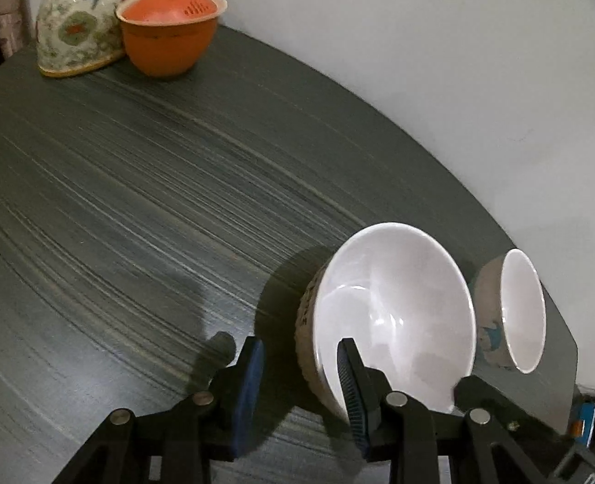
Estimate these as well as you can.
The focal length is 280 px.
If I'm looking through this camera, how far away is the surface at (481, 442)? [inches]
1.8 inches

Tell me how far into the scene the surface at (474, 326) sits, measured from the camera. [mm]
144 millimetres

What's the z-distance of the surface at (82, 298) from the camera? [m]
0.125 metres

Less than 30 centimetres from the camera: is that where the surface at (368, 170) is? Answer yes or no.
Yes

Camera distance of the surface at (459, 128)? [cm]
25.2 centimetres

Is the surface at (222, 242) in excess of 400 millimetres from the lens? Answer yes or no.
No

